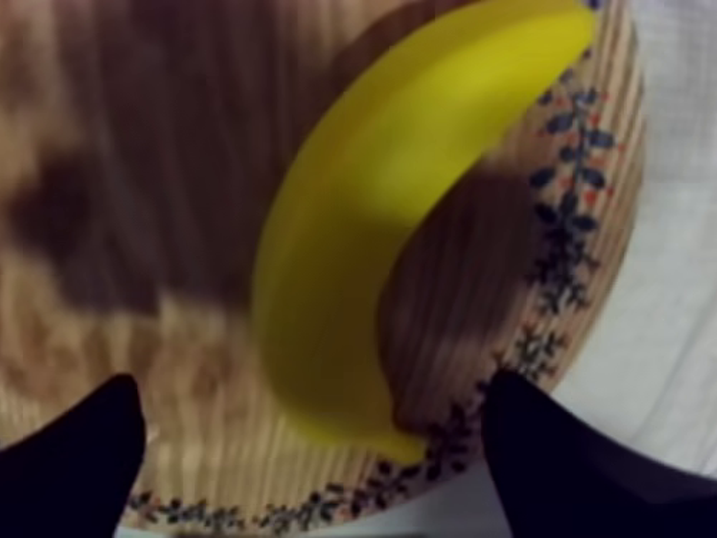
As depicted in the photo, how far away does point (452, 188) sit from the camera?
0.471 feet

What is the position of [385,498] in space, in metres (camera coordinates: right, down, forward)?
(0.011, 0.090, 0.205)

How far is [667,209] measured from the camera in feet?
0.519

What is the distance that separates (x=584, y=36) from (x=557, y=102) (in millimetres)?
26

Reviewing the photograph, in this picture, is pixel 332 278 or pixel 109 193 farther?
pixel 109 193

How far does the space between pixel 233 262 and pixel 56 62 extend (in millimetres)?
78

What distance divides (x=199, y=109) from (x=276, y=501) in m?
0.154

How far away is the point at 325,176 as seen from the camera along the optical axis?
10.9 cm

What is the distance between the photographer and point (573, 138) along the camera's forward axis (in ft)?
0.432

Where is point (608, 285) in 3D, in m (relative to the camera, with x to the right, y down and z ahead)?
(0.074, 0.005, 0.152)

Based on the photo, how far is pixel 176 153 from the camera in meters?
0.142

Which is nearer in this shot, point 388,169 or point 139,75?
point 388,169

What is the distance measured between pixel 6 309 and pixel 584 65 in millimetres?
194

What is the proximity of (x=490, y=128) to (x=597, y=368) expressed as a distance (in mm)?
121

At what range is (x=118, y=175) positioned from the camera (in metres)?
0.144

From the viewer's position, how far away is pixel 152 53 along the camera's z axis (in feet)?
0.418

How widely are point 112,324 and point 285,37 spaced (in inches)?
4.19

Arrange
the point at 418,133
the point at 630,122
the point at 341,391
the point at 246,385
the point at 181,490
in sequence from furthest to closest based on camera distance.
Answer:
the point at 181,490
the point at 246,385
the point at 341,391
the point at 630,122
the point at 418,133

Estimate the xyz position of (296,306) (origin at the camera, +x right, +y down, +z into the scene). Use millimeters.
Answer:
(-14, 9, 127)

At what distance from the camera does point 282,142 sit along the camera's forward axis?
5.54 inches

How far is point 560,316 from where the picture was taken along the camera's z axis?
0.522ft

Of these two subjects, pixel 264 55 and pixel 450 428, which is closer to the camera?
pixel 264 55

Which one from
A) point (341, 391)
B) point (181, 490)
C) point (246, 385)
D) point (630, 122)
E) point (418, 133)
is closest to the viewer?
point (418, 133)
